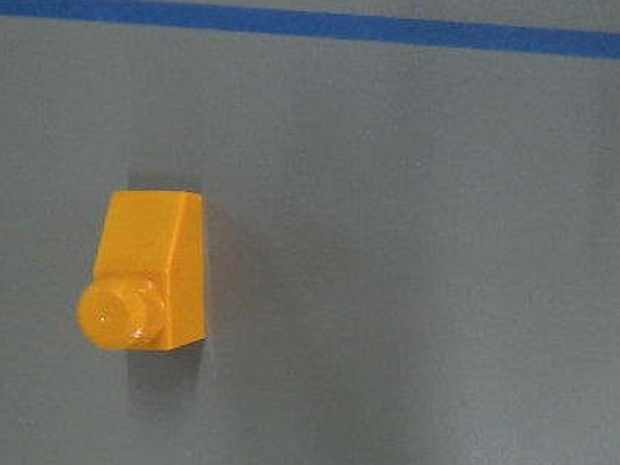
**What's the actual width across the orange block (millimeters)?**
44

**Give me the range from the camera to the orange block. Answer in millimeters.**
274

